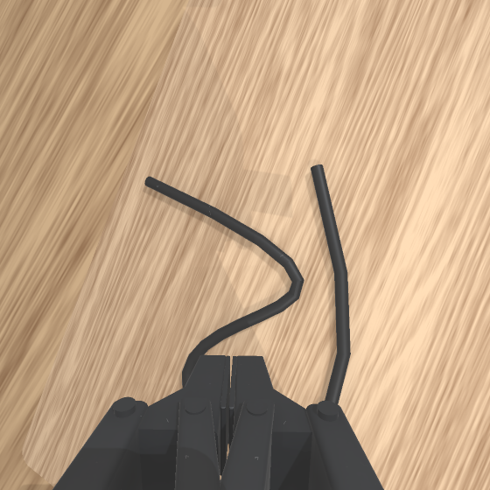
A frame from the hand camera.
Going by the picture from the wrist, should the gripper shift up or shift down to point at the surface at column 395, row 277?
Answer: The answer is up.
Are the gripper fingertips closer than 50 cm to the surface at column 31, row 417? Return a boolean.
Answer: true
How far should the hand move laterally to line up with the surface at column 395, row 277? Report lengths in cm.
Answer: Should be 7.5 cm to the right.
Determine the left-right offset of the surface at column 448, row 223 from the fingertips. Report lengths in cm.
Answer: That's 9.7 cm to the right.
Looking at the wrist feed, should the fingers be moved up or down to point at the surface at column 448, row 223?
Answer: It has to go up to point at the surface at column 448, row 223.
